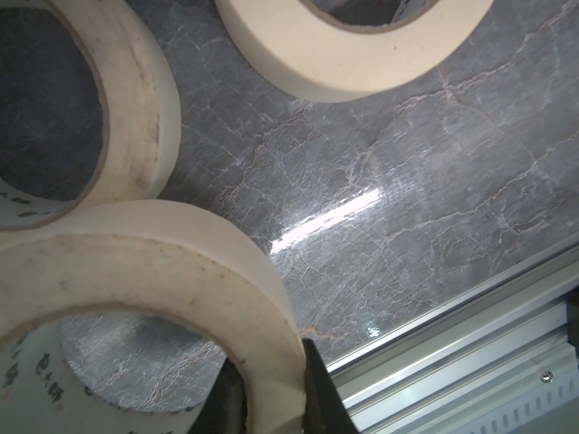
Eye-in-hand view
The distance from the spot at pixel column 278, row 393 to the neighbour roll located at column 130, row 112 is 10 cm.
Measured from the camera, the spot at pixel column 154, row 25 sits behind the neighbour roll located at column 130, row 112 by 2 cm.
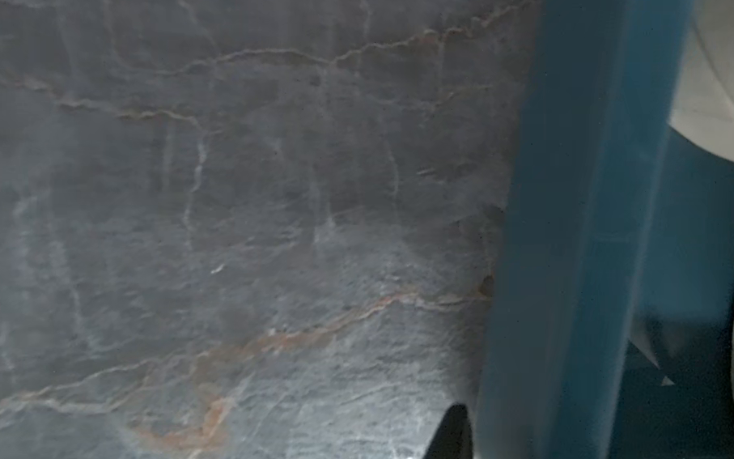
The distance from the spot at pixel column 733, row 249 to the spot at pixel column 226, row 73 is 13 cm.
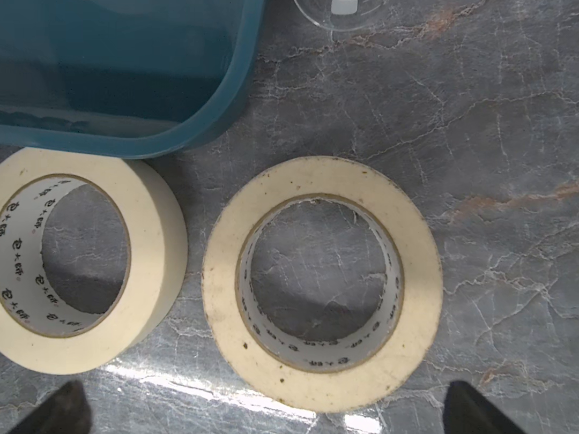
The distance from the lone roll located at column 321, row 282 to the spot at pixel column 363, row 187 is 6 cm.
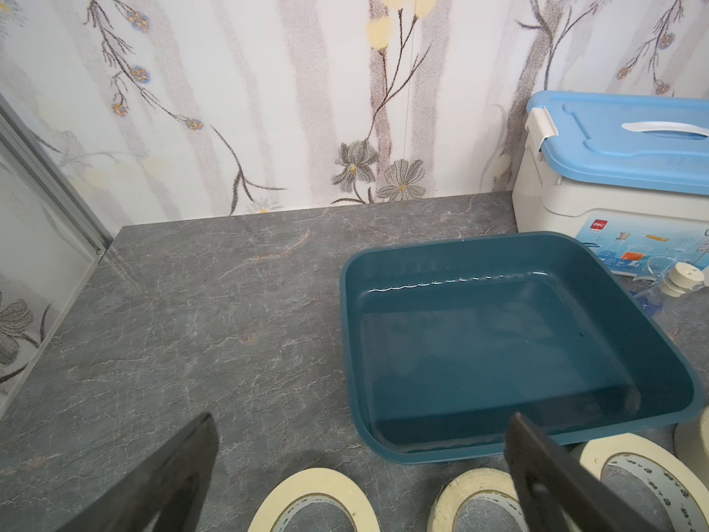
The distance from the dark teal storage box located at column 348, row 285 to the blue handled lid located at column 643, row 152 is 40 cm.
